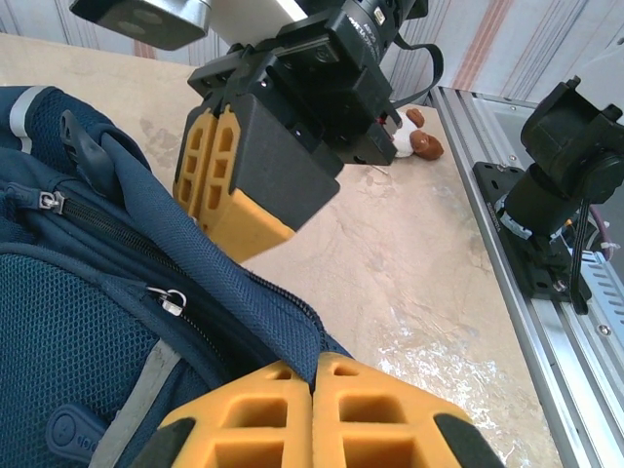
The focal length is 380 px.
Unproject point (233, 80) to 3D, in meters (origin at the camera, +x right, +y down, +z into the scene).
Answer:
(-0.031, -0.064, 0.159)

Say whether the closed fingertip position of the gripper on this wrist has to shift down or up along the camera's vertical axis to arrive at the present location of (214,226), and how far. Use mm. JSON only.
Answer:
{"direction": "up", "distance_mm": 36}

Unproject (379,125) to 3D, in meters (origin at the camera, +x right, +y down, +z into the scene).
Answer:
(0.031, -0.046, 0.163)

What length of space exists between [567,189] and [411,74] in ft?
1.206

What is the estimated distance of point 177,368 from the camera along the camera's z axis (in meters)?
0.130

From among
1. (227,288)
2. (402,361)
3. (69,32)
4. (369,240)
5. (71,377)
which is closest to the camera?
(227,288)

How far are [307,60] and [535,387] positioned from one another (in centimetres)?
30.3

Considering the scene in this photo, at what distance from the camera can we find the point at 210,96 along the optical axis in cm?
18.8

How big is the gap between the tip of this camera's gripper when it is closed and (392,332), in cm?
23.2

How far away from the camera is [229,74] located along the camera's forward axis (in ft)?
0.563

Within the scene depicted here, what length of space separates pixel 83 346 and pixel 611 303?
17.58 inches

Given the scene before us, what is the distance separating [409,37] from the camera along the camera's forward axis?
58.2cm

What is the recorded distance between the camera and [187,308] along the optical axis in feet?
0.439

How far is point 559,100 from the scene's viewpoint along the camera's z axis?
1.070ft

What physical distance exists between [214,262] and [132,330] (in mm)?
64

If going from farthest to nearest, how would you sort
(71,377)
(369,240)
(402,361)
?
(369,240) > (402,361) > (71,377)

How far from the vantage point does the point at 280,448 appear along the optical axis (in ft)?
0.188

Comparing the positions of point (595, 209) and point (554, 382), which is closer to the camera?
point (554, 382)

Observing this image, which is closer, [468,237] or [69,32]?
[468,237]

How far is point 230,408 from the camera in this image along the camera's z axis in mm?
68

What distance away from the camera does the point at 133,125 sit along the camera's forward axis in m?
0.437

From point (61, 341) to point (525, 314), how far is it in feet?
1.175

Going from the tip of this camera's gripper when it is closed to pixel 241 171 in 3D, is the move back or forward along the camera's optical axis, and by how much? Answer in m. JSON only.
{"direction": "forward", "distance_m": 0.049}

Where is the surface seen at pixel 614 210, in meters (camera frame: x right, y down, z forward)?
(0.394, -0.027, 0.482)

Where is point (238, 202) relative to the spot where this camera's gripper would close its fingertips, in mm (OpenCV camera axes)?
(-27, -45, 50)

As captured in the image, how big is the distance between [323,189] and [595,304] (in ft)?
1.135

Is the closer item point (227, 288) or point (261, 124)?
point (227, 288)
